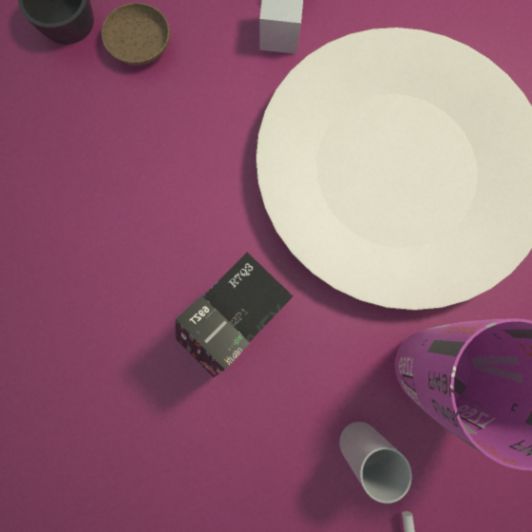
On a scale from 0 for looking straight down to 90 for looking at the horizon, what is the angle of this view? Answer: approx. 9°
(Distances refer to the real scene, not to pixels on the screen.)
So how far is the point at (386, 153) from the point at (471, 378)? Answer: approx. 204mm
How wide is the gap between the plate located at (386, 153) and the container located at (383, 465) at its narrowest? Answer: approx. 94mm
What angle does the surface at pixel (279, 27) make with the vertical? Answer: approx. 0°
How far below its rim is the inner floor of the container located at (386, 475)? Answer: approx. 51mm
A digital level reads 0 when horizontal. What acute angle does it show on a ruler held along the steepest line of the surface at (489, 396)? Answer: approx. 83°
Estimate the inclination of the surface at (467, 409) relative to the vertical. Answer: approx. 8°
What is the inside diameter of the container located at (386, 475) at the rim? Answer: approx. 31mm
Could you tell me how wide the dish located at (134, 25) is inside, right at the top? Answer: approx. 58mm
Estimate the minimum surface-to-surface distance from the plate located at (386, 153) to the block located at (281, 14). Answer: approx. 20mm
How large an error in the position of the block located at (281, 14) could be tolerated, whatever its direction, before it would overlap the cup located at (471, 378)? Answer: approx. 272mm
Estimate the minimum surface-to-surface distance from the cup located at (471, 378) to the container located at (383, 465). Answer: approx. 32mm
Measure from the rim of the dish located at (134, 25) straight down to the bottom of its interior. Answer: approx. 9mm
